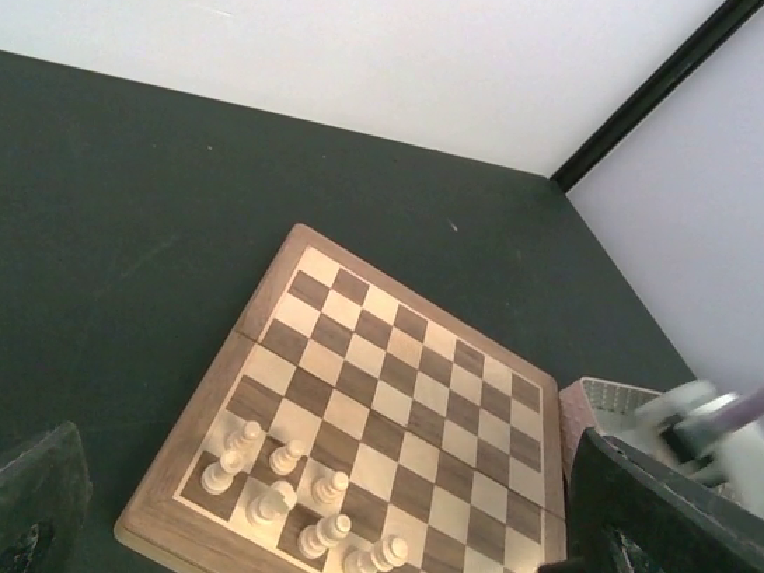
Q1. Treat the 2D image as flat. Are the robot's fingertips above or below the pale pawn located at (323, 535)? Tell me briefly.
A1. The robot's fingertips appear above the pale pawn located at (323, 535) in the 2D image.

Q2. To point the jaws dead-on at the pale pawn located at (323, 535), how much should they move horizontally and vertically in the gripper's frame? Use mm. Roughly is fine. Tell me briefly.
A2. Just 5 millimeters to the left and 180 millimeters down.

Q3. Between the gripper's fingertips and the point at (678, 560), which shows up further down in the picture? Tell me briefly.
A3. In the picture, the point at (678, 560) appears further down.

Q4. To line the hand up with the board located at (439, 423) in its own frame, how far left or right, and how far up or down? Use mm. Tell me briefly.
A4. Move 80 millimeters to the right and 208 millimeters down.

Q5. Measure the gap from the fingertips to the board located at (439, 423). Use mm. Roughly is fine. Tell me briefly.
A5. I estimate 337 millimeters.

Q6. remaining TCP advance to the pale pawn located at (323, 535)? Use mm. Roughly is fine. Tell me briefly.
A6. It's 130 millimeters.

